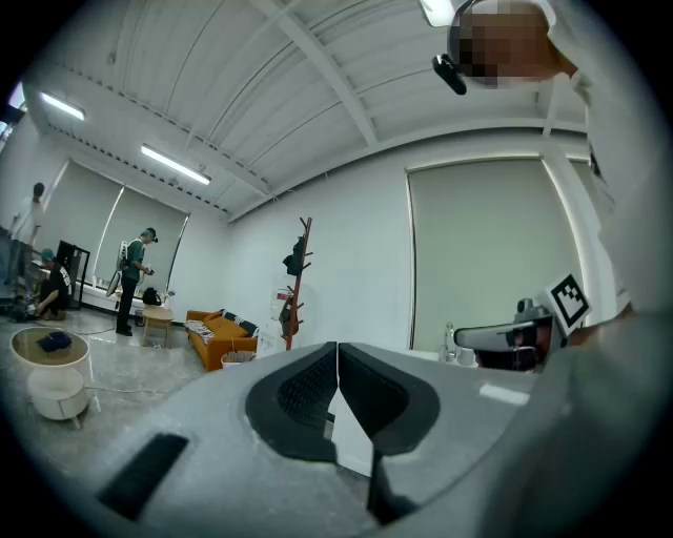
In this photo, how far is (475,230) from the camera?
101.4cm

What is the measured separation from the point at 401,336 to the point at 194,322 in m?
3.19

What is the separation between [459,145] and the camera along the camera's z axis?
1.15 m

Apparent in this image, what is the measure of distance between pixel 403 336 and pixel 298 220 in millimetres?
1825

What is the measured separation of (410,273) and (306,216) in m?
1.44

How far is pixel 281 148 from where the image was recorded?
5.714ft

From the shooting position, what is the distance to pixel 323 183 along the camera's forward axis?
2.01 meters

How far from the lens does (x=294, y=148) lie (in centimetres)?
174.8

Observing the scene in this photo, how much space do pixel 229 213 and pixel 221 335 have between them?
313.5cm

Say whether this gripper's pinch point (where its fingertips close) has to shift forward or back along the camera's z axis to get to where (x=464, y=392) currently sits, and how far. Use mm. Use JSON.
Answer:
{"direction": "back", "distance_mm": 66}

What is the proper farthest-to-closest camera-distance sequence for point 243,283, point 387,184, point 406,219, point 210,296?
1. point 210,296
2. point 243,283
3. point 387,184
4. point 406,219

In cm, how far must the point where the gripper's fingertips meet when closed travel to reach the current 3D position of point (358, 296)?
123.1

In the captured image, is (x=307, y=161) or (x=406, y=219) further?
(x=307, y=161)

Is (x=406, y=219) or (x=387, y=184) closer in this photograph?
(x=406, y=219)

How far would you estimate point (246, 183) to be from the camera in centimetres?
216.6

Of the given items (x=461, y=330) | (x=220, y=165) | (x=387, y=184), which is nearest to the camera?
(x=461, y=330)

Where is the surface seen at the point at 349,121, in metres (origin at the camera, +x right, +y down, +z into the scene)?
(0.142, -1.539, 1.340)

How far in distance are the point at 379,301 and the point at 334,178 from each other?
1.63 meters

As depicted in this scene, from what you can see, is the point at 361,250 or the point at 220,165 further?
the point at 220,165

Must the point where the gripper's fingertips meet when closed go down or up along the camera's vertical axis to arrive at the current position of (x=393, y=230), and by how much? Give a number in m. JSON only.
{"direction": "up", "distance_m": 0.355}

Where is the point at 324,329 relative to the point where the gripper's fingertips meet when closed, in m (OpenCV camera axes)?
(-0.117, 0.529, 1.282)

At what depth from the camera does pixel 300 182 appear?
6.985 feet

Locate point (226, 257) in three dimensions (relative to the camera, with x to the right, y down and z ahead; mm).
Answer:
(-2553, -184, 3278)

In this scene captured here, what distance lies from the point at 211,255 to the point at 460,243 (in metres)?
4.52

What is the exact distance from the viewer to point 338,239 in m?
1.60

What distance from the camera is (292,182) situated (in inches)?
84.37

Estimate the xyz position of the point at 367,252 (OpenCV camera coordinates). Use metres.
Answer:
(0.274, -0.116, 1.377)
